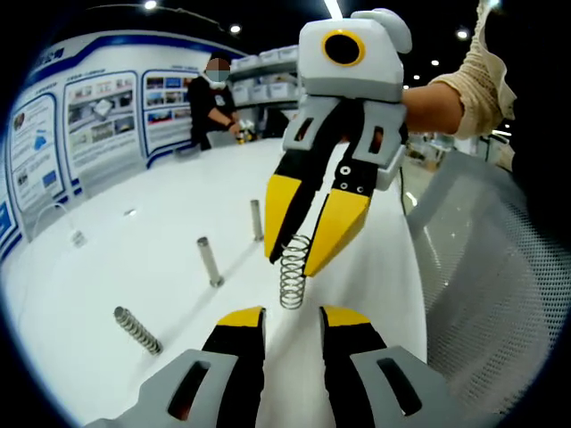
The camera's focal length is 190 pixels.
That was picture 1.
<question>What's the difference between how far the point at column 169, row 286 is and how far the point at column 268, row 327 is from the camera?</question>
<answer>Approx. 3.3cm.</answer>
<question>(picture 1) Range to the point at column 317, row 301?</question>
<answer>Approx. 16.9cm.</answer>
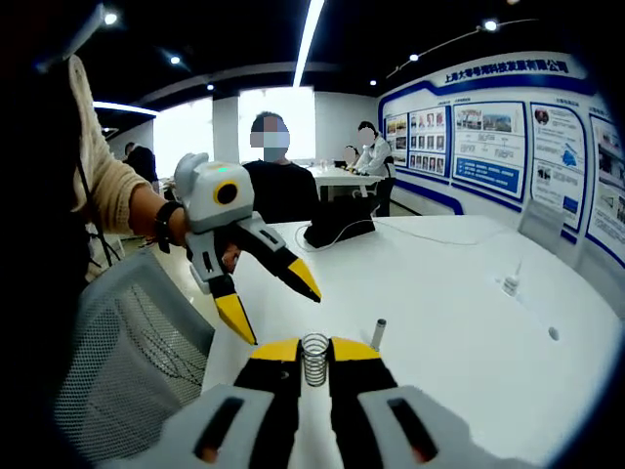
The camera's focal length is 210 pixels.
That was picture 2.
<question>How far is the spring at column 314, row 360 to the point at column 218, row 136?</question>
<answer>Approx. 491.1cm.</answer>
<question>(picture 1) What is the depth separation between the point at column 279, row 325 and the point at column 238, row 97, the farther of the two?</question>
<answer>Approx. 223.9cm.</answer>
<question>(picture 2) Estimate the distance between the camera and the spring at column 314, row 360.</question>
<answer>Approx. 10.7cm.</answer>
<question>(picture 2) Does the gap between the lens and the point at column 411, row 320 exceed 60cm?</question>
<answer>No.</answer>
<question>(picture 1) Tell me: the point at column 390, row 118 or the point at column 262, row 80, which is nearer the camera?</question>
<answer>The point at column 390, row 118.</answer>
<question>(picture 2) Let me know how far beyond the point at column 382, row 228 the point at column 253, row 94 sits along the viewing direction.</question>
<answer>Approx. 290.1cm.</answer>
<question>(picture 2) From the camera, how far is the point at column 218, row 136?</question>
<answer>Approx. 379.9cm.</answer>
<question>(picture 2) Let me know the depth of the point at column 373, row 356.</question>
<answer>Approx. 7.9cm.</answer>
